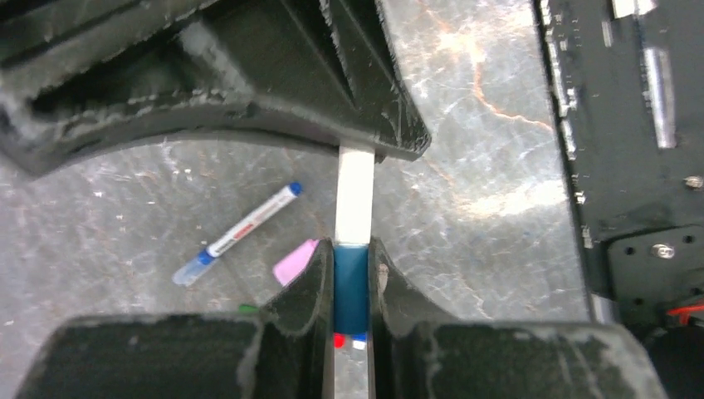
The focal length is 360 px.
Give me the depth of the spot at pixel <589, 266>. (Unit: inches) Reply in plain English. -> The camera is separated from the spot at pixel <589, 266> by 10.8 inches.
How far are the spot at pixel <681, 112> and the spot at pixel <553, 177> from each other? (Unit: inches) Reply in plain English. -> The real-world distance between the spot at pixel <681, 112> and the spot at pixel <553, 177> is approximately 3.7 inches.
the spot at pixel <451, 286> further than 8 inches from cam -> yes
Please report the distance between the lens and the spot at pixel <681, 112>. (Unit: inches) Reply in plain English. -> The spot at pixel <681, 112> appears at a camera distance of 9.9 inches.
